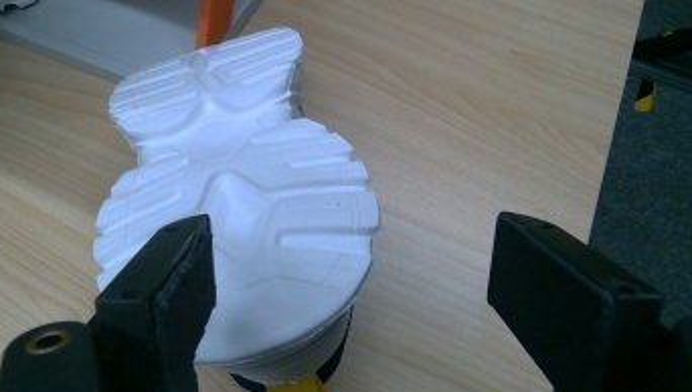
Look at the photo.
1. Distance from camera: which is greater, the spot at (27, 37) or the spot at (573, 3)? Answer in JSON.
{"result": "spot at (573, 3)"}
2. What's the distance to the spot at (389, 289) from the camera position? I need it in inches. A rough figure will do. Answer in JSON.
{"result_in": 9}
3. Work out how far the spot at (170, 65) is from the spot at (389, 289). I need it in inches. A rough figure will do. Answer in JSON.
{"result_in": 7}
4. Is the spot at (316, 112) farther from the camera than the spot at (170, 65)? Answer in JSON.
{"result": true}
